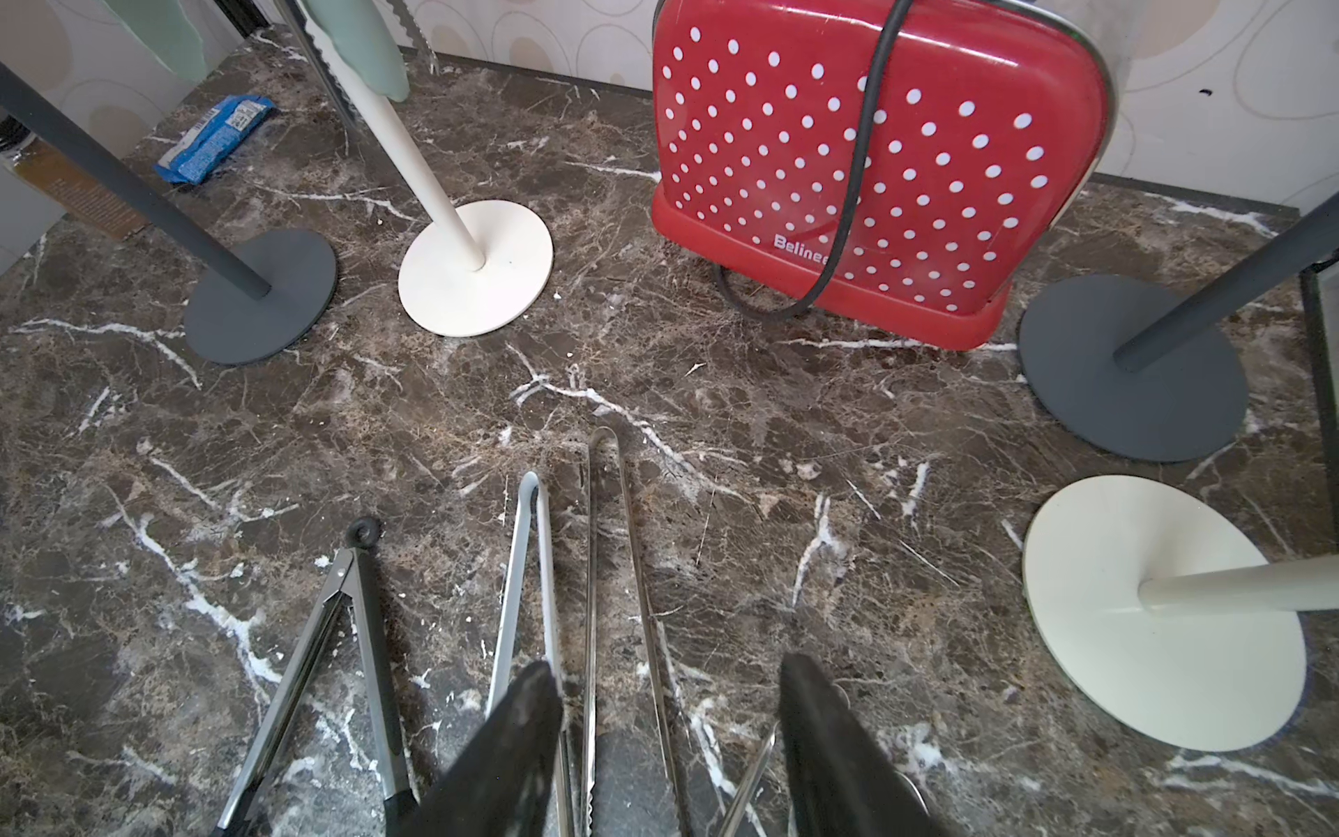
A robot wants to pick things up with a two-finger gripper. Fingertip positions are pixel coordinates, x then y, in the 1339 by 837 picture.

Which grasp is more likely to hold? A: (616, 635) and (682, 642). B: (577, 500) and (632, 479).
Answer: A

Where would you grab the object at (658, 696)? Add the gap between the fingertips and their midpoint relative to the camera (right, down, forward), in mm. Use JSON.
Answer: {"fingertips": [[624, 625], [668, 614]], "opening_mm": 29, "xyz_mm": [-13, 120, 295]}

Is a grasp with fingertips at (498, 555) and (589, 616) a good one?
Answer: Yes

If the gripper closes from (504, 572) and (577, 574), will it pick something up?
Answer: Yes

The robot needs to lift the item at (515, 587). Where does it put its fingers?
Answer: [[502, 580], [580, 581]]

